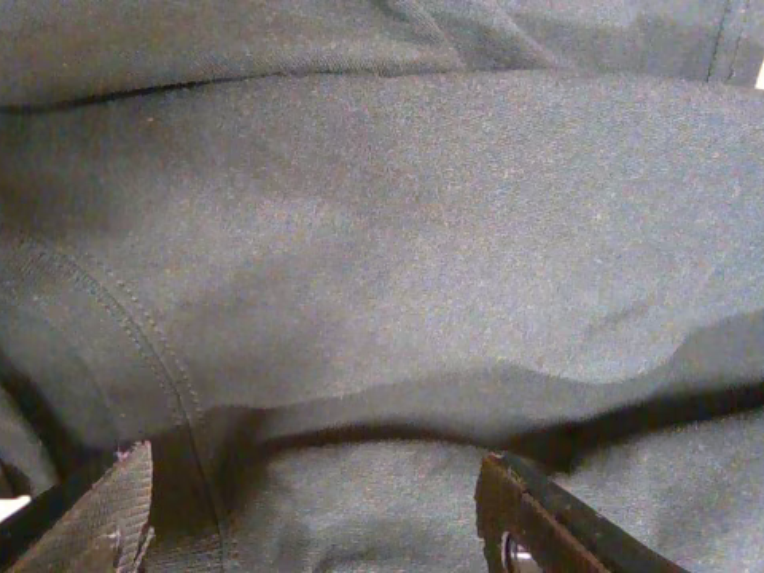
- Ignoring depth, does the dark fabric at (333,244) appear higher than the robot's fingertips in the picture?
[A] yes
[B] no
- A
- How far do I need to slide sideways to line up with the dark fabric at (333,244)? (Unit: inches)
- 0.2 inches to the right
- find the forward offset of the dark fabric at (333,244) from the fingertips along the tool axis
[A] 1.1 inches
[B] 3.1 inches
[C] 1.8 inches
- B
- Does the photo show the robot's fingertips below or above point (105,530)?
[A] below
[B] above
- B
